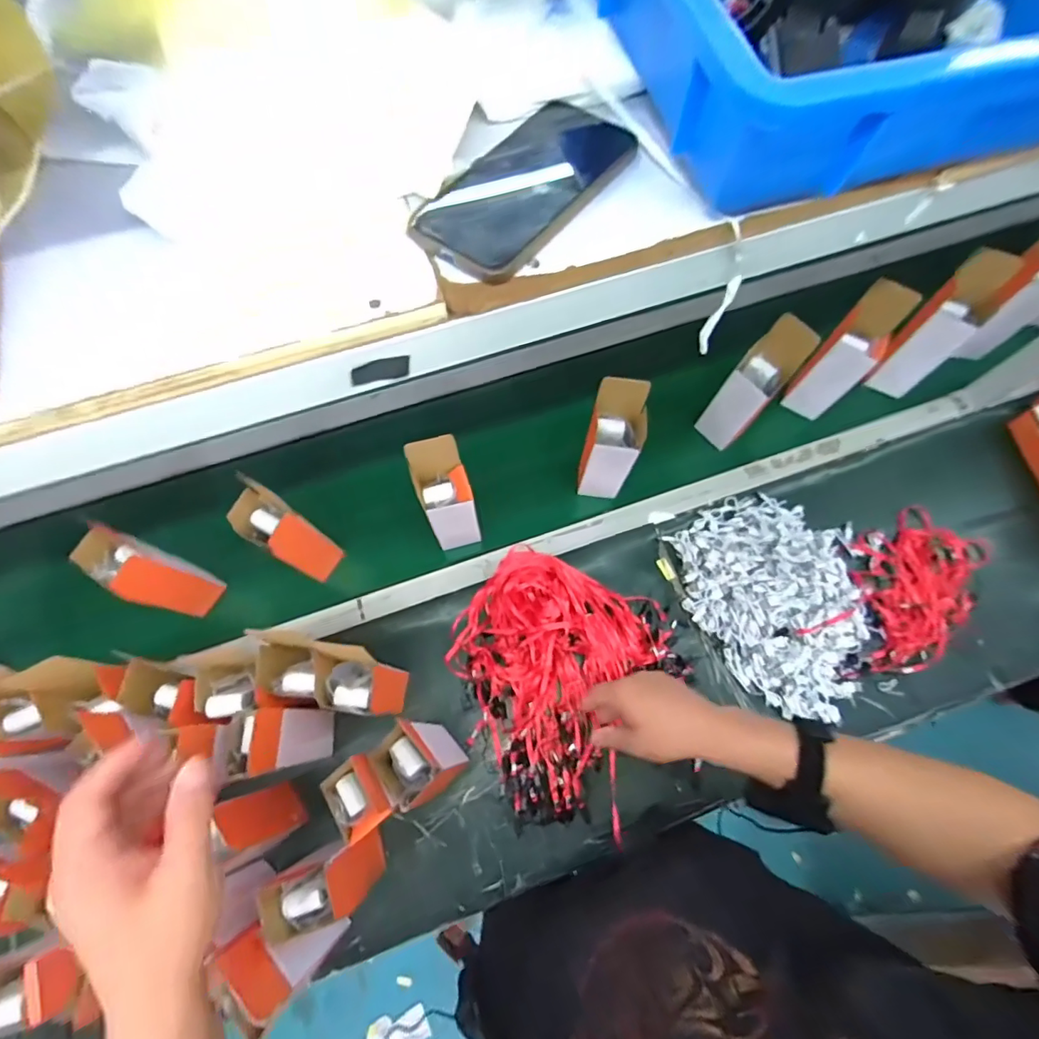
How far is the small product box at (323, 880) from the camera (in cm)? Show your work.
Edges: (260, 921), (385, 862)
Actual span: about 15.8 cm
Span in the image = sqrt((385 - 260)^2 + (921 - 862)^2) = 138 px
Focal length: about 510 px
Depth = focal length * actual span / span in the image = 510 * 15.8 / 138 = 58.4 cm
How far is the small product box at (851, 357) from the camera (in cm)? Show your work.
Edges: (905, 286), (799, 416)
Actual span: about 27.0 cm
Span in the image = sqrt((905 - 799)^2 + (416 - 286)^2) = 168 px
Depth = focal length * actual span / span in the image = 510 * 27.0 / 168 = 82.0 cm
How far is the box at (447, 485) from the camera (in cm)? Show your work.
Edges: (427, 439), (461, 548)
Actual span: about 16.1 cm
Span in the image = sqrt((461 - 427)^2 + (548 - 439)^2) = 114 px
Depth = focal length * actual span / span in the image = 510 * 16.1 / 114 = 72.0 cm
